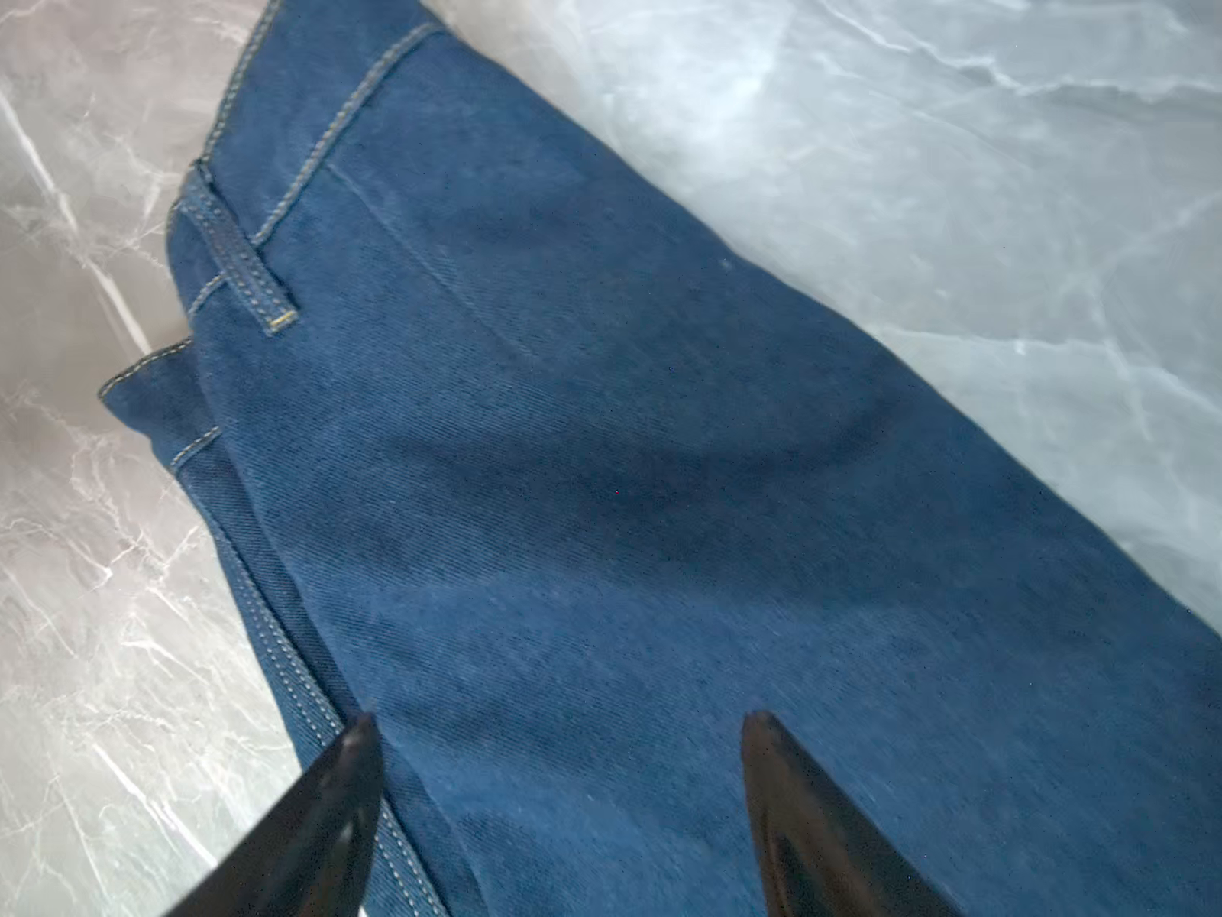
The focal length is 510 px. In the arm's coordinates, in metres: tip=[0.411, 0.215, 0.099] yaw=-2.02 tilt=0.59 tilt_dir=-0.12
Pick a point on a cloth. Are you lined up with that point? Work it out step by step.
Cloth: at (591, 504)
Spot straight below the gripper: (600, 635)
Gap right in the picture ≈ -0.002 m
Gap up in the picture ≈ 0.038 m
Picture right, in the arm's axes = (cos(yaw), sin(yaw)) = (cos(-2.02), sin(-2.02)) = (-0.434, -0.901)
Picture up, in the arm's axes = (-sin(yaw), cos(yaw)) = (0.901, -0.434)
Move = gap right · picture right + gap up · picture up = -0.002 · (-0.434, -0.901) + 0.038 · (0.901, -0.434) = (0.035, -0.015) m
New position = tip + move = (0.411, 0.215) + (0.035, -0.015) = (0.446, 0.200) m
Distance to move = √(0.035² + (-0.015)²) = 0.038 m
Lined up (within 0.02 m)? 0.038 ≥ 0.02, so no
